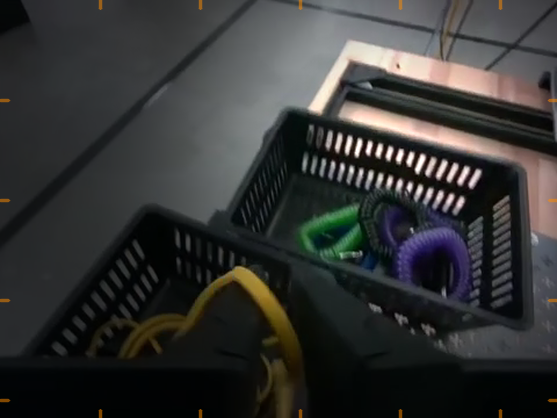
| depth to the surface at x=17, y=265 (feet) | 4 |
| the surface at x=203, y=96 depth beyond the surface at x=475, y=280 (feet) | 6 |
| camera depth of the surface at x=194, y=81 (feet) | 7 |
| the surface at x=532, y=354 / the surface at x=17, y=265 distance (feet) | 5 |
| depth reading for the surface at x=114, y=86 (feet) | 6 |
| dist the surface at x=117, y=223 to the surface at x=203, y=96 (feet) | 3 |
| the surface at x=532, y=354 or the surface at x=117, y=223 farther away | surface at x=117, y=223 |
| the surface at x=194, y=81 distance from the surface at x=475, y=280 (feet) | 7 |
